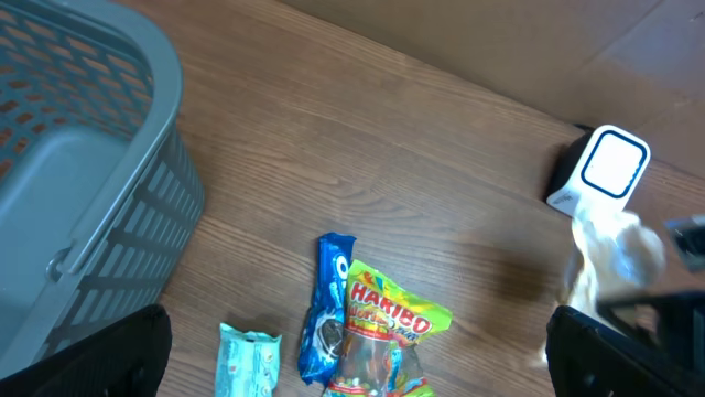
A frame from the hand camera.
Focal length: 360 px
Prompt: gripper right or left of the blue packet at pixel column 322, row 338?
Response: right

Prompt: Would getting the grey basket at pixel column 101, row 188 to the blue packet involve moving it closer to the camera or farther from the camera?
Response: farther

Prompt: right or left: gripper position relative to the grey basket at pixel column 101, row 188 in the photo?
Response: right

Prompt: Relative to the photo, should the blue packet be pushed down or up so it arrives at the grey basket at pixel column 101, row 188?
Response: up

